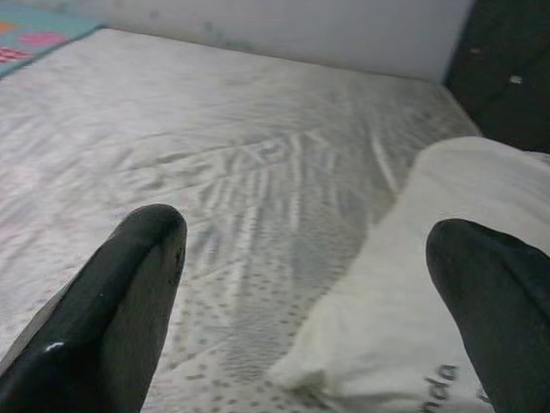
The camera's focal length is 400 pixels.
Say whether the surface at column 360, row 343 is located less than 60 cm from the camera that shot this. Yes.
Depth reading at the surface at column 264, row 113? 97.3 cm.
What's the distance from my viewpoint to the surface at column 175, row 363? 42.9 cm.
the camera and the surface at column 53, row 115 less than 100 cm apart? Yes.
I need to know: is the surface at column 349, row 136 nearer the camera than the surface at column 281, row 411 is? No.
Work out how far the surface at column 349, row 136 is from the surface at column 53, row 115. 64.0 cm.
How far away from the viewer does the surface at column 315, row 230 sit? 64.3 cm.
